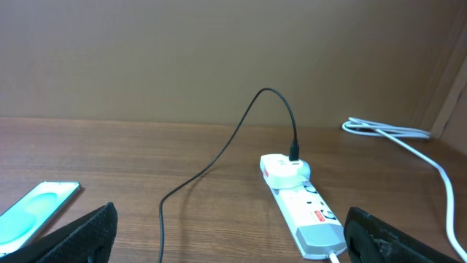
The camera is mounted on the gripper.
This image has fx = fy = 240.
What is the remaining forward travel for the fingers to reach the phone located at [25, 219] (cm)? 16
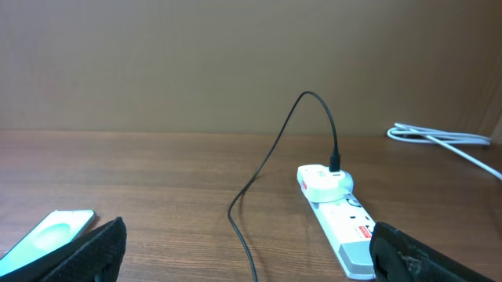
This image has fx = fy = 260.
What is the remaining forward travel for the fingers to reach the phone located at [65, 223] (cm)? 20
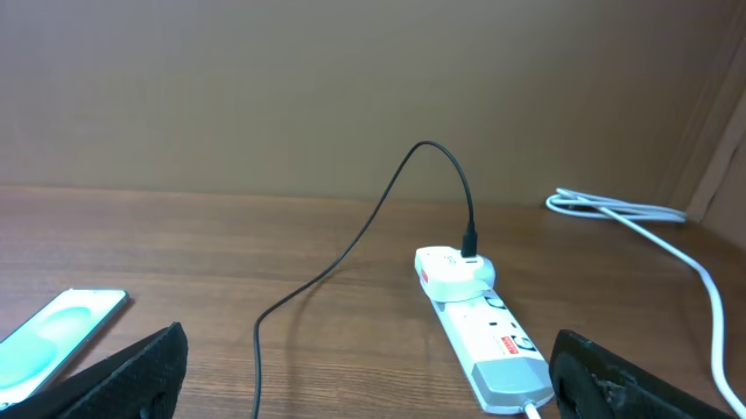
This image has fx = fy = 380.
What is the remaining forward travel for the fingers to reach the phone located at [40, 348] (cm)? 16
